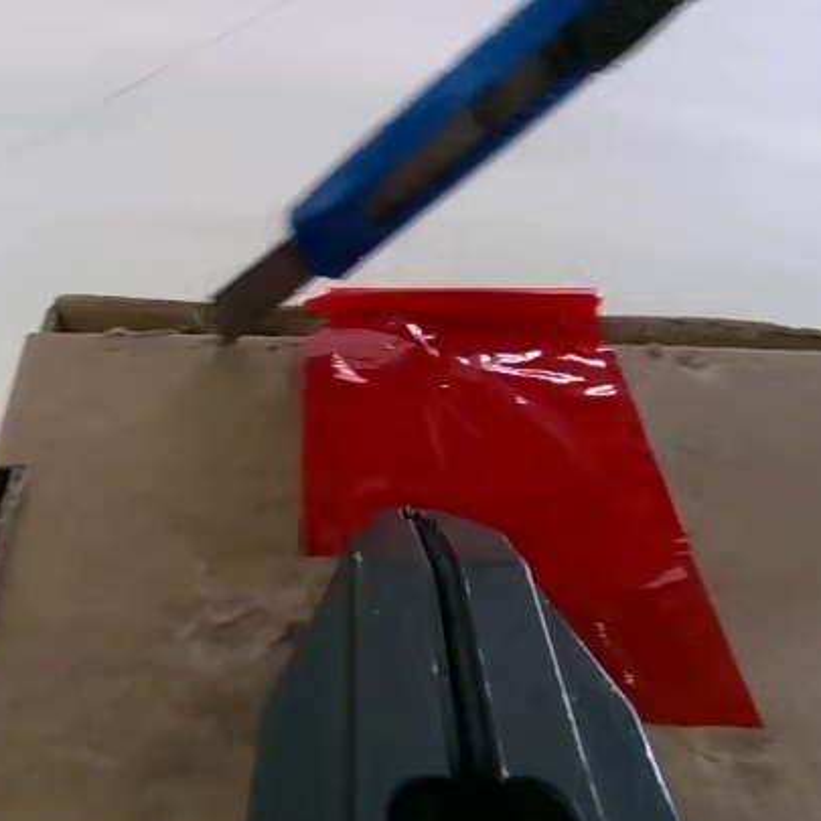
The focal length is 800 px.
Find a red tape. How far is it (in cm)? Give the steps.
Pixel: (517, 477)
Edges: (302, 504), (673, 507)
Apparent size = √((673 - 302)² + (507 - 504)²) = 371 px
Real size ≈ 5.2 cm
Distance = focal length · real size / apparent size = 800 · 5.2 / 371 = 11.2 cm
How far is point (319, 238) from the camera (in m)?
0.123
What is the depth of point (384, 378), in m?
0.119
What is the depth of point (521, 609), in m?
0.073
